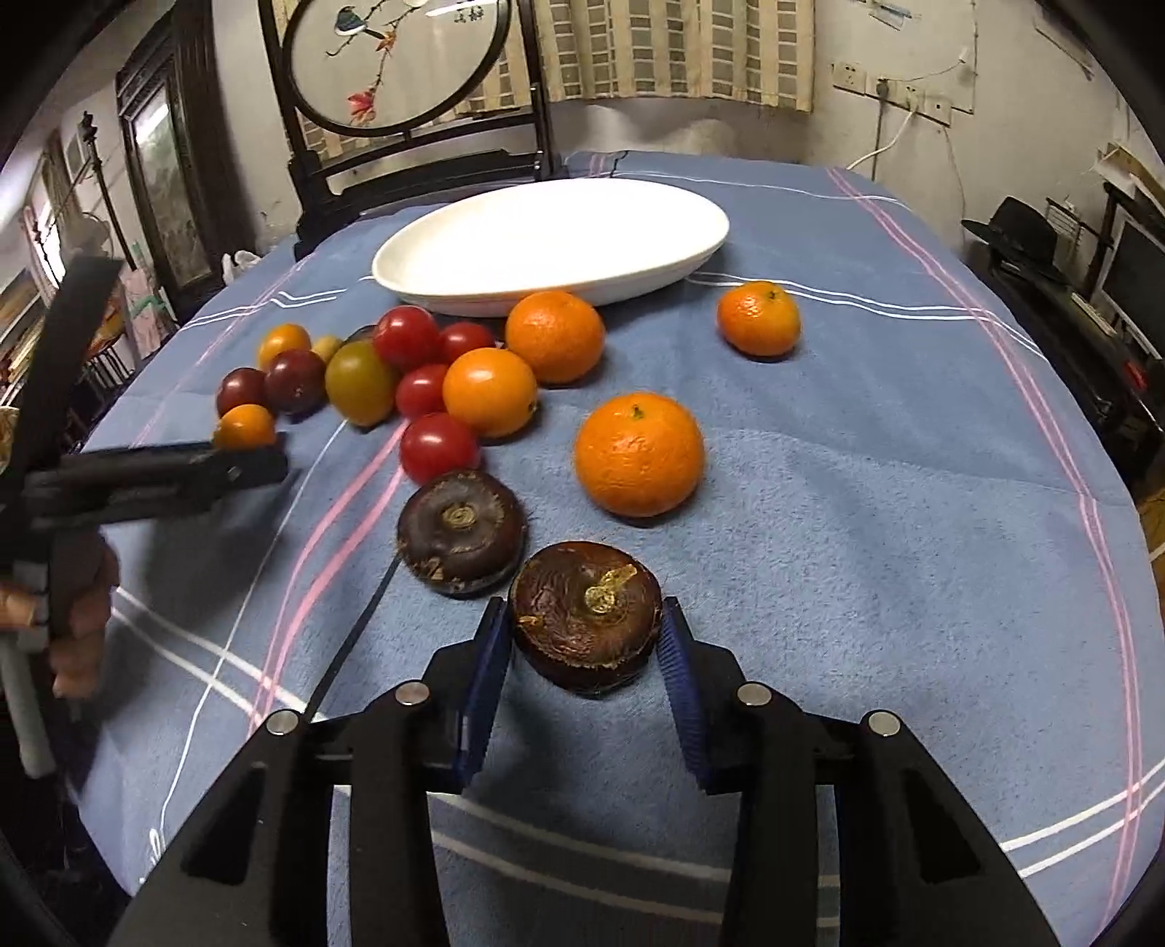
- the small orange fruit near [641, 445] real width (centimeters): 4
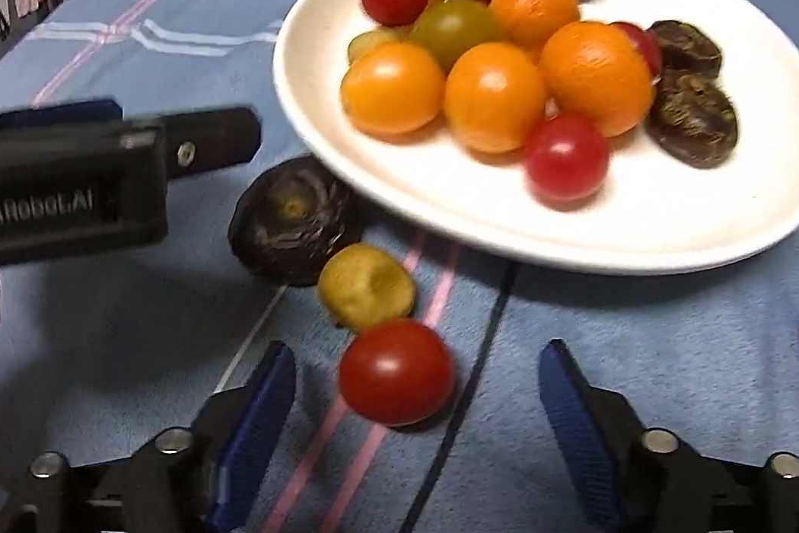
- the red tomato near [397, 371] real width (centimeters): 3
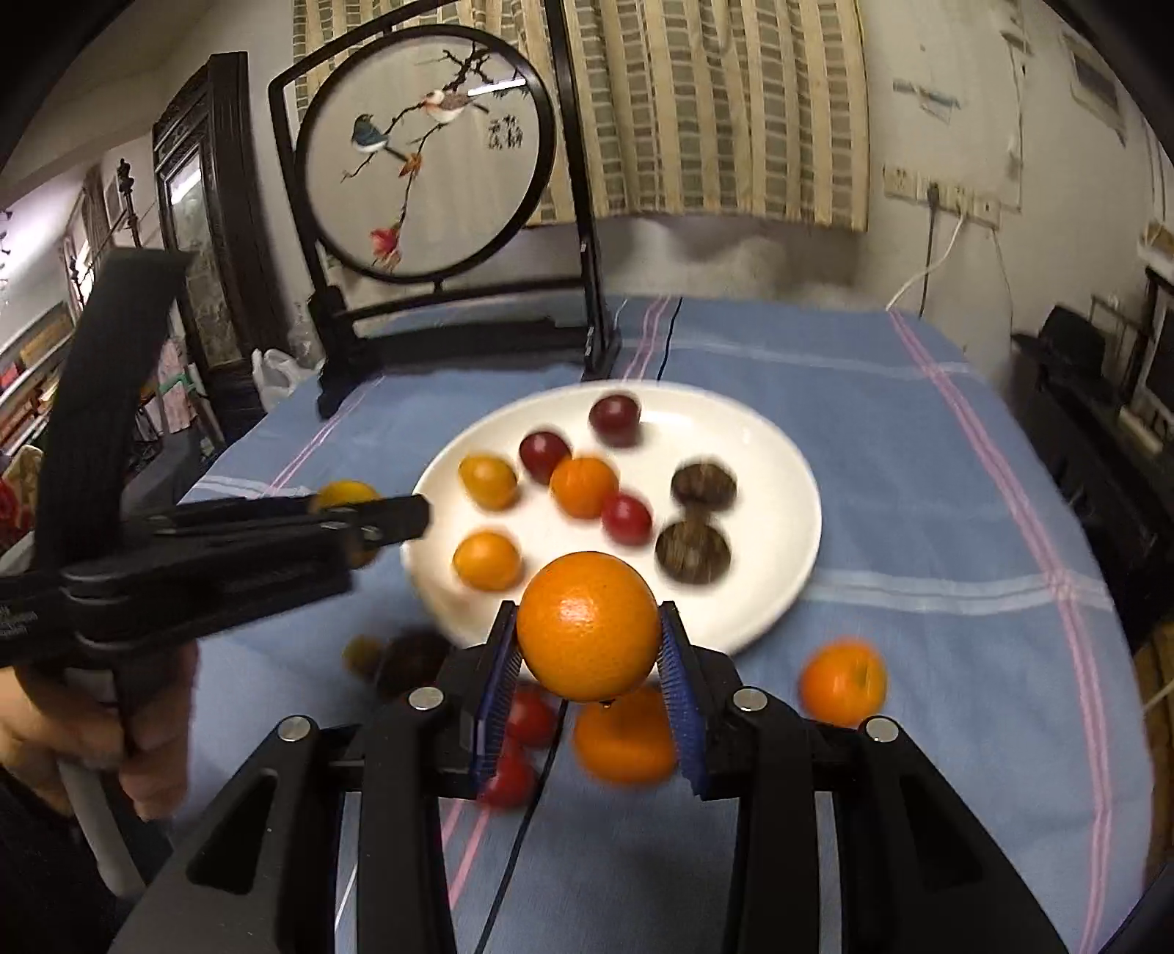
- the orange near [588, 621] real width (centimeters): 3
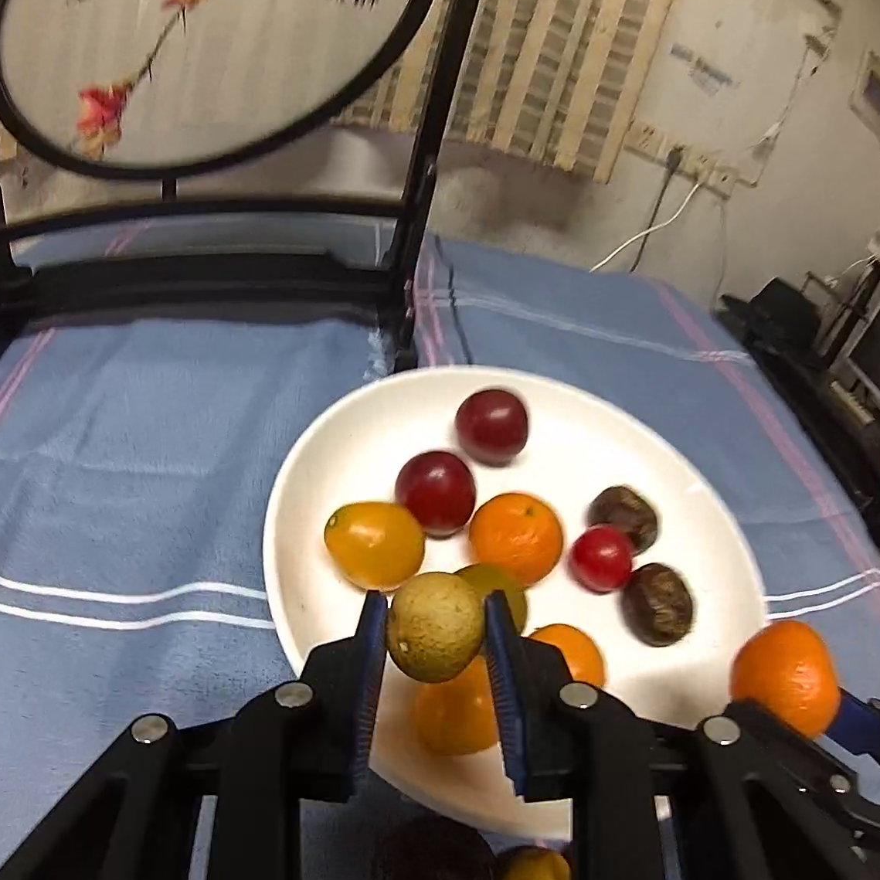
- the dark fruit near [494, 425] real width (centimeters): 4
